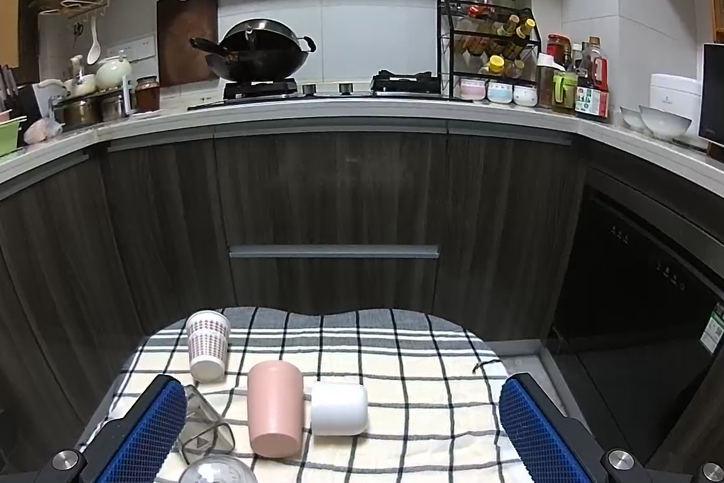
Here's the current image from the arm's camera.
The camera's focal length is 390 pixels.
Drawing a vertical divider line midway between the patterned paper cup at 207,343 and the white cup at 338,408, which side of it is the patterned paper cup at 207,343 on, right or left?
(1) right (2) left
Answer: (2) left
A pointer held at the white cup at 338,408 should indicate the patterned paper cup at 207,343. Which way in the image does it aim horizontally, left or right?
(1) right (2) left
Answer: (2) left
